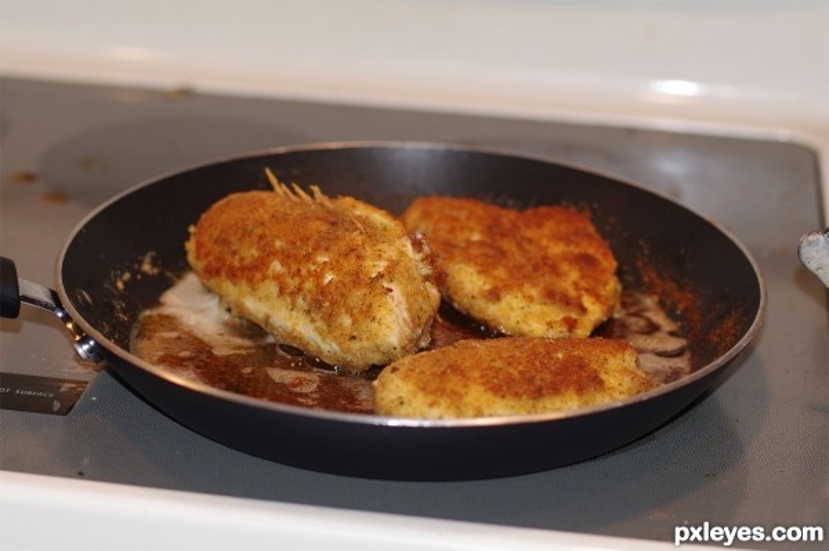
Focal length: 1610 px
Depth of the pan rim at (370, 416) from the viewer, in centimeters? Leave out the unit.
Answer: 61.1
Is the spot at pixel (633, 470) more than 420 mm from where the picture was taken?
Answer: Yes.
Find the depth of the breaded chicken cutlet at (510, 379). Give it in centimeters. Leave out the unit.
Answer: 65.9
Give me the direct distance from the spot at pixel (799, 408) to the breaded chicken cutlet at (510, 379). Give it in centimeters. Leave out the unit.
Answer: 15.0
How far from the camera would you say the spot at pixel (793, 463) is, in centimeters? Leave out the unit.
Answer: 68.2
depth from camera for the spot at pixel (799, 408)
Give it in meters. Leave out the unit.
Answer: 0.724
